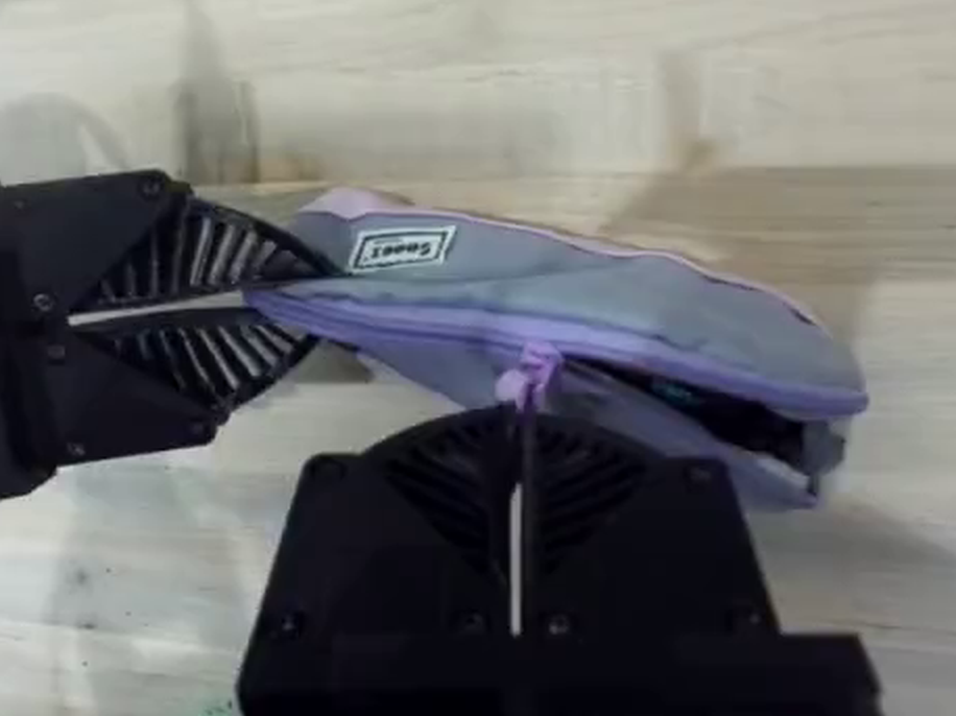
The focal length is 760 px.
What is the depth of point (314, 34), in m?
0.336
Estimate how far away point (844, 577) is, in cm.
30.9
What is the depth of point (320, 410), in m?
0.357
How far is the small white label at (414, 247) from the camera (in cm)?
28.5
